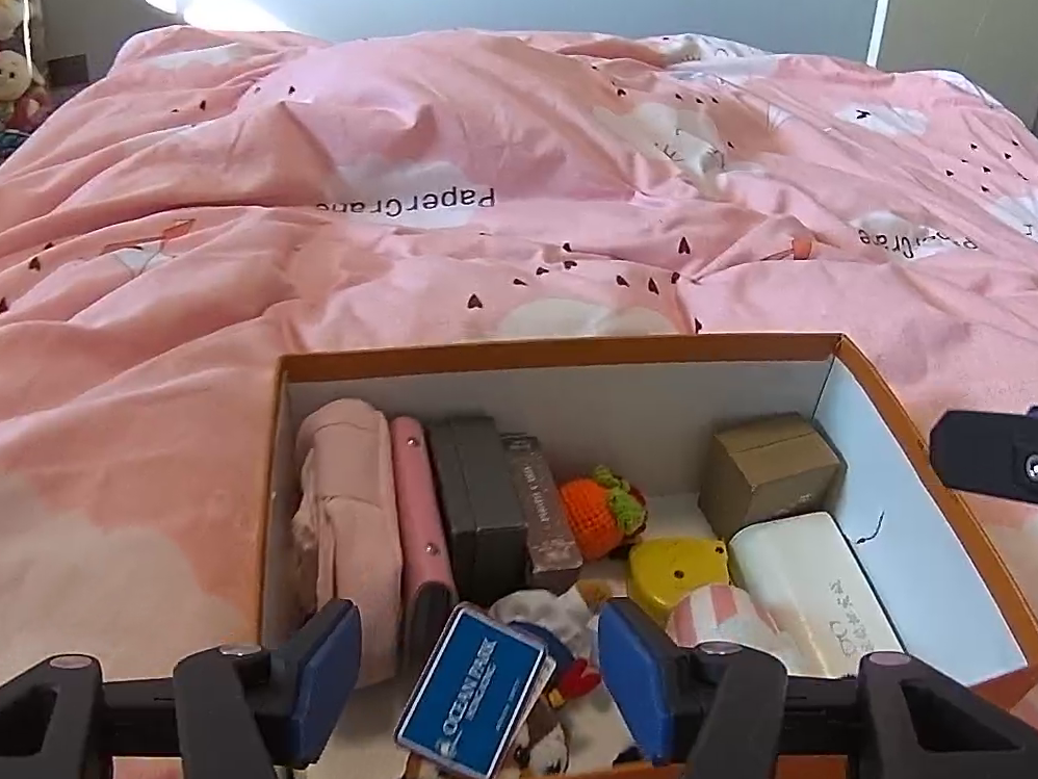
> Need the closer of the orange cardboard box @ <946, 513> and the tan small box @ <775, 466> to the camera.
The orange cardboard box
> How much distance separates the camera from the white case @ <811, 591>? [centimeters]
36.5 cm
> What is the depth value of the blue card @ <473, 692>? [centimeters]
27.6 cm
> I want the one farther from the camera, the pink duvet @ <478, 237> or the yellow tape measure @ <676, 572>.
The pink duvet
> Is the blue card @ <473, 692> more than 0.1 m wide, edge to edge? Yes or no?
No
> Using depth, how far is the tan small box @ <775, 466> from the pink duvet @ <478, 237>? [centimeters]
33.9 cm
